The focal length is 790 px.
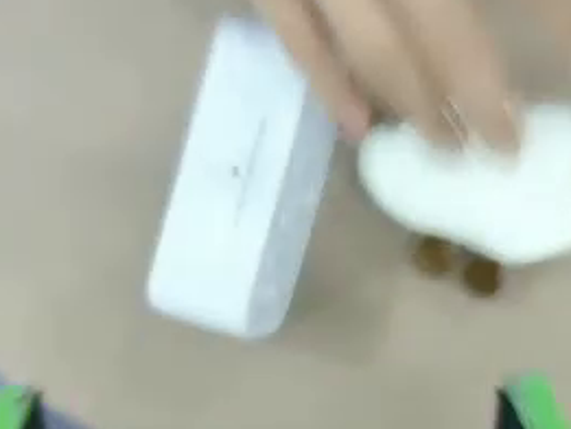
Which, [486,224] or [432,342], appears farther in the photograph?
[432,342]

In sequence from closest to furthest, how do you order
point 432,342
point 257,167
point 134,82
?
point 257,167
point 432,342
point 134,82

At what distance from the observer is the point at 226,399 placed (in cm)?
39.6

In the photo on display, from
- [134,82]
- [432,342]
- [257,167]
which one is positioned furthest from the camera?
[134,82]

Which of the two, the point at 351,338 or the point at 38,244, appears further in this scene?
the point at 38,244

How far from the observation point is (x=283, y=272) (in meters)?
0.364

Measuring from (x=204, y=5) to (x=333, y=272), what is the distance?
6.28 inches

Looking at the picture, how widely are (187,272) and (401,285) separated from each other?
0.346ft

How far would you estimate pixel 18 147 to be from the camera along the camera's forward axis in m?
0.449

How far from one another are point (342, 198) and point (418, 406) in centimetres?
10.7

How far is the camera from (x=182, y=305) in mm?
336

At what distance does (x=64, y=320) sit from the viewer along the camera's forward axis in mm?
430

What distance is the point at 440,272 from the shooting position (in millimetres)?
356

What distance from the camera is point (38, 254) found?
1.440ft

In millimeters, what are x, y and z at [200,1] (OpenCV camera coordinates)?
(-46, -116, 419)

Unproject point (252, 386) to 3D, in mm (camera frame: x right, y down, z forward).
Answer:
(-16, 86, 393)

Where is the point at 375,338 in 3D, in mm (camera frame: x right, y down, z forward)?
(43, 59, 376)

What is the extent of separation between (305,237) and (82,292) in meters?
0.133

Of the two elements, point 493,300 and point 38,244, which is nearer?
point 493,300

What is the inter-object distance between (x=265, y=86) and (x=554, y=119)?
0.411ft

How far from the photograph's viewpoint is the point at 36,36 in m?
0.451

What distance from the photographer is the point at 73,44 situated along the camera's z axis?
442 millimetres

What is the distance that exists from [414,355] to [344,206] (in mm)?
80
